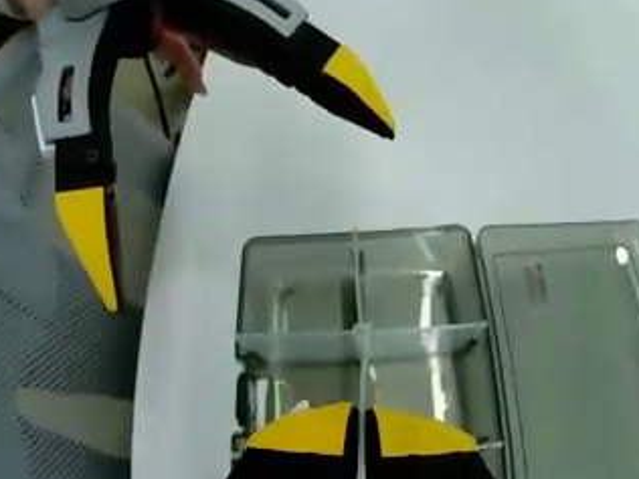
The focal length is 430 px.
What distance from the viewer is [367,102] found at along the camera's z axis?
0.619ft

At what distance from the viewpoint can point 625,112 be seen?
286 millimetres

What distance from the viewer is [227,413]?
0.720 feet

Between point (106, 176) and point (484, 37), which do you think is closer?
point (106, 176)

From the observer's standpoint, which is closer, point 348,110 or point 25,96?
point 348,110

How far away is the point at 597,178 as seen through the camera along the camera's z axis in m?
0.258

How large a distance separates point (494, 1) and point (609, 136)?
0.211 m

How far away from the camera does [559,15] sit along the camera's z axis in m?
0.363

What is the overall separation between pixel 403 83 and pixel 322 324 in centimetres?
20.7

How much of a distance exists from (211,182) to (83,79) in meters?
0.156

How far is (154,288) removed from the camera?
0.867ft

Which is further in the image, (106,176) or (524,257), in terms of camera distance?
(524,257)

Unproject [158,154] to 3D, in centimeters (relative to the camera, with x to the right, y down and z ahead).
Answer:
(-12.7, -6.5, 31.4)

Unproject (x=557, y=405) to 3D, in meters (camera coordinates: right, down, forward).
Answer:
(0.111, 0.082, 0.172)

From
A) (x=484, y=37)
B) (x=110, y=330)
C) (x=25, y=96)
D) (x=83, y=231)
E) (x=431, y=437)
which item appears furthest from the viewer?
(x=484, y=37)

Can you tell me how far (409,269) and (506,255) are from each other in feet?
0.186

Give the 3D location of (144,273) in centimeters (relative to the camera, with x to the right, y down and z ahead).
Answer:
(-12.7, 2.6, 29.2)

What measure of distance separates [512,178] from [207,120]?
0.788ft

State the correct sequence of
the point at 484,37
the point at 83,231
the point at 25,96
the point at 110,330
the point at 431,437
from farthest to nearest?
the point at 484,37 > the point at 110,330 > the point at 25,96 > the point at 83,231 > the point at 431,437

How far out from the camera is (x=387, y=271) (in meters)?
0.248

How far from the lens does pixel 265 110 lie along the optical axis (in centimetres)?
33.1

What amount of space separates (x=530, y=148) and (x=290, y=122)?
18.2cm

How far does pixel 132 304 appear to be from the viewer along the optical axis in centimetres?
28.6
